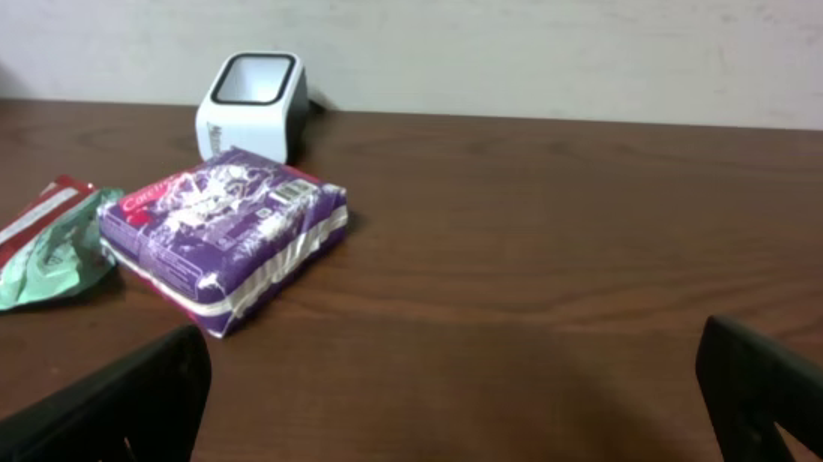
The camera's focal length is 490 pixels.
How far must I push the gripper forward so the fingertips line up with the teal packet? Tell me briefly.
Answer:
The teal packet: 18.4 cm.
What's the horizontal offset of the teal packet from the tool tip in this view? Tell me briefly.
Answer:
Maybe 25.7 cm left.
